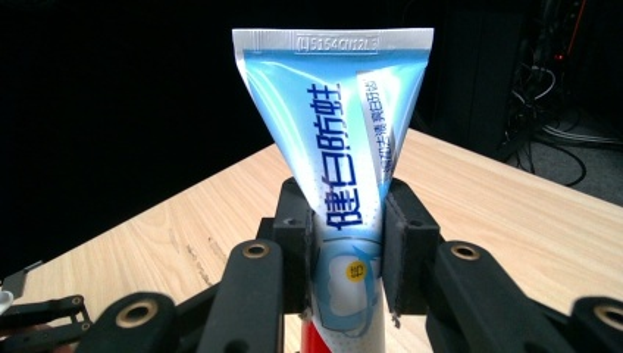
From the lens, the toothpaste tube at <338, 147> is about 8.2 centimeters away.
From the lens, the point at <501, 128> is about 119.3 centimeters away.
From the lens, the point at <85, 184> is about 85.0 centimeters away.
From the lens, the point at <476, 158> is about 38.4 centimeters away.
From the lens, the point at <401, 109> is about 8.7 centimeters away.
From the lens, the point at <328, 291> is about 8.2 centimeters away.
